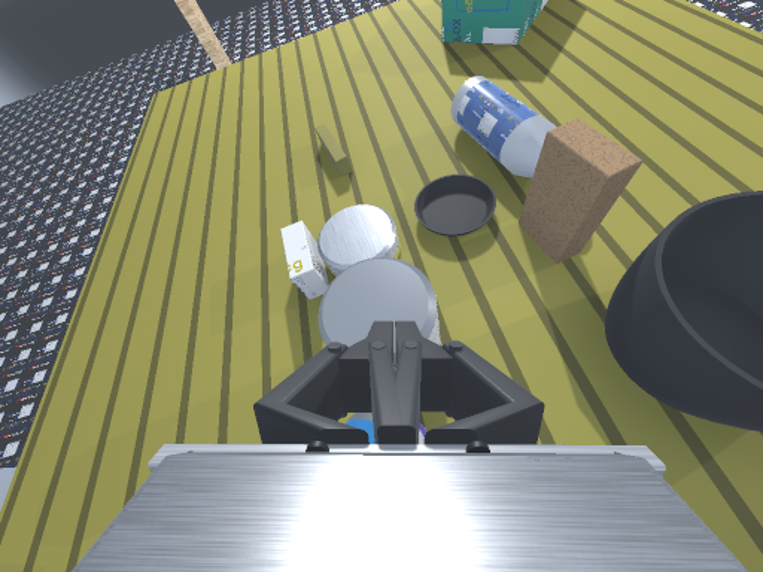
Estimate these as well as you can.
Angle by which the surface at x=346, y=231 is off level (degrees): 0
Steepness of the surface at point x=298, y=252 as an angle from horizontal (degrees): 0
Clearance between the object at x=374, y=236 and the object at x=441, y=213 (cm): 2.6
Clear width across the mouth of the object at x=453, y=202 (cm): 8.2
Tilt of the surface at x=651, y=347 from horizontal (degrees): 87
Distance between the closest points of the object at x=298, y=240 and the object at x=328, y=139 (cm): 11.5
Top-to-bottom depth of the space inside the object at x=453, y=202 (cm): 1.2
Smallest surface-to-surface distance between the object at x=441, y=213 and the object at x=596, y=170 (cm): 2.5
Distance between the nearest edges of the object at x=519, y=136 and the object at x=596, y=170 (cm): 1.3
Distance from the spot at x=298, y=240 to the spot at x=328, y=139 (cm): 19.3
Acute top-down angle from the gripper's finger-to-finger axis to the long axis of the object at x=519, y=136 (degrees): 66
